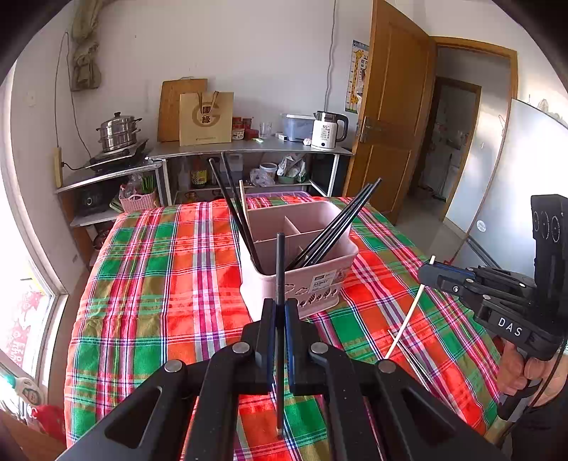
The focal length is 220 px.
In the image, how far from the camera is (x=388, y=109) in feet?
3.702

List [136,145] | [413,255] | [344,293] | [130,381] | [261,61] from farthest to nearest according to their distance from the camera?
[261,61] > [136,145] > [413,255] > [344,293] > [130,381]

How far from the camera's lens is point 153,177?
1012mm

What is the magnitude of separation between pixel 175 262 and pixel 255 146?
3.086 feet

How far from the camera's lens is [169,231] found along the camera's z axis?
454 mm

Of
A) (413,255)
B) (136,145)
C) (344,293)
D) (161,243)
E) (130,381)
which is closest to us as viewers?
(130,381)

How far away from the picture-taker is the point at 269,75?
1.163 metres

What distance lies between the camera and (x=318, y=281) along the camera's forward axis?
11.20 inches

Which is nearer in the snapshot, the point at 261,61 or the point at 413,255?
the point at 413,255

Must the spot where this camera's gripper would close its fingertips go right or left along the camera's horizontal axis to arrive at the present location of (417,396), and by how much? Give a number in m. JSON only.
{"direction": "right", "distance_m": 0.046}

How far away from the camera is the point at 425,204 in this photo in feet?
9.011

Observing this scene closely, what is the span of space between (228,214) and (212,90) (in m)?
1.186

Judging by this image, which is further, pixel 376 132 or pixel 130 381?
pixel 376 132

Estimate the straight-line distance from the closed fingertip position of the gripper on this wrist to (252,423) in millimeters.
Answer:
182

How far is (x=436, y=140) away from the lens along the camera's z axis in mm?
2538

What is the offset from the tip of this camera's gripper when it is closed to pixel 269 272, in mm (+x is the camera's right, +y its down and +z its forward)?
(-15, -2, 155)

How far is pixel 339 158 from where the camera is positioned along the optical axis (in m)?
1.283

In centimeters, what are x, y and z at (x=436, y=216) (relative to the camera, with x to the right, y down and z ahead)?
(218.7, -45.1, 249.9)

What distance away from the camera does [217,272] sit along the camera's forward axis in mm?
371

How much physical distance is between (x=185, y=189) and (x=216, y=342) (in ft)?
4.383

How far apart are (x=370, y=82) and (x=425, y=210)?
2267 millimetres

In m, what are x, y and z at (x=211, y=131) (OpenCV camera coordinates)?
(-0.403, -0.677, 1.086)

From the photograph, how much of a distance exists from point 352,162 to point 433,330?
1248mm

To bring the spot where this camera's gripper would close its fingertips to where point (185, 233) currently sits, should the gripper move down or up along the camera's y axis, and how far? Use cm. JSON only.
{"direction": "up", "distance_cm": 6.8}

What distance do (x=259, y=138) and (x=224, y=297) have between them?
1.284 meters

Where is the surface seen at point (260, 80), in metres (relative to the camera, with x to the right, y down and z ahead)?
(-0.148, -1.159, 1.174)
